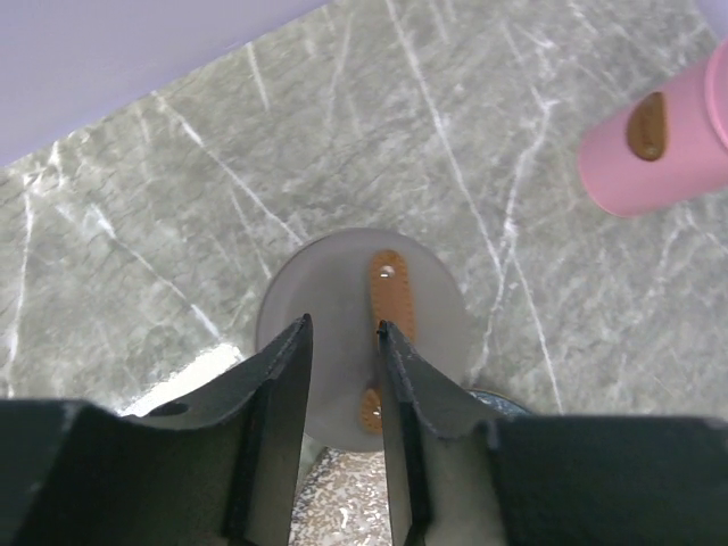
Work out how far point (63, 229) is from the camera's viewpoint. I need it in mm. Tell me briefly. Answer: Point (63, 229) lies at roughly 338 mm from the camera.
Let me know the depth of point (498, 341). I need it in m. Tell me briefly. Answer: From where the picture was taken, point (498, 341) is about 0.404 m away.
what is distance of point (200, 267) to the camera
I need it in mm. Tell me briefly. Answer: In camera coordinates, point (200, 267) has a depth of 357 mm.
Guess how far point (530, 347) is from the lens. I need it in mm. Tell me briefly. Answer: In this image, the depth of point (530, 347) is roughly 410 mm.
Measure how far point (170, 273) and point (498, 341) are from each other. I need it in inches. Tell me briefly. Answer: The segment joining point (170, 273) and point (498, 341) has a length of 11.3 in.
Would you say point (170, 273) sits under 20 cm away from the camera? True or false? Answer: False
